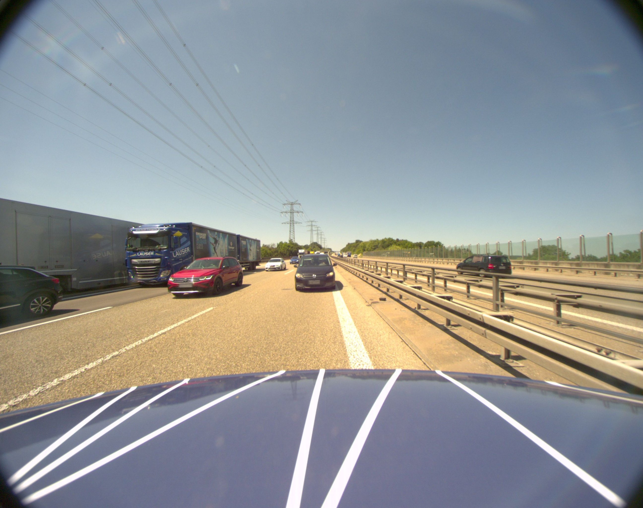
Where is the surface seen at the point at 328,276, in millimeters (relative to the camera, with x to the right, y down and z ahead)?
(237, 873, 9992)

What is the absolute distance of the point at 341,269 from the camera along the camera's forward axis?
2286 centimetres

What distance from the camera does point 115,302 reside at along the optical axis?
29.7 feet

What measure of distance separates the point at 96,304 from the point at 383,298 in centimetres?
1088

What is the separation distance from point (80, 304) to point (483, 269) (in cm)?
2224

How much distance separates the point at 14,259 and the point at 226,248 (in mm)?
11661

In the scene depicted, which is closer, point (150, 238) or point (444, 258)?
point (150, 238)

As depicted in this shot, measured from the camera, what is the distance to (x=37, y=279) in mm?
6490

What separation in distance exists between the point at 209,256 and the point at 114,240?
531 centimetres

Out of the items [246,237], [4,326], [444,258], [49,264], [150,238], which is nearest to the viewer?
[4,326]

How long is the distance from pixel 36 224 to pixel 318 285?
12.3 m

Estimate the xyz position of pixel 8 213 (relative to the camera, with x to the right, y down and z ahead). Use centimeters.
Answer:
(-1218, -167, 874)

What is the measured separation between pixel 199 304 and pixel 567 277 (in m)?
26.8

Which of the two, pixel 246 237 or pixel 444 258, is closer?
pixel 246 237

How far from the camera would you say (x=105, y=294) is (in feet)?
37.0

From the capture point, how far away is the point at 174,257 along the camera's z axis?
13.0 meters

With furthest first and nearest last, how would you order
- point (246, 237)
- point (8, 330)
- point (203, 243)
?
point (246, 237)
point (203, 243)
point (8, 330)

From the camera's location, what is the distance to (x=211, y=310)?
7284 mm

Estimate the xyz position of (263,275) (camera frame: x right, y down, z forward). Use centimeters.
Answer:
(-521, 168, 1992)

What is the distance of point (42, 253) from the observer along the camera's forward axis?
9.73m

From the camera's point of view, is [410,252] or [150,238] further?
[410,252]

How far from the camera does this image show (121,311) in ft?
24.3

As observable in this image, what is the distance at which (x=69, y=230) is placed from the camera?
10.8 m
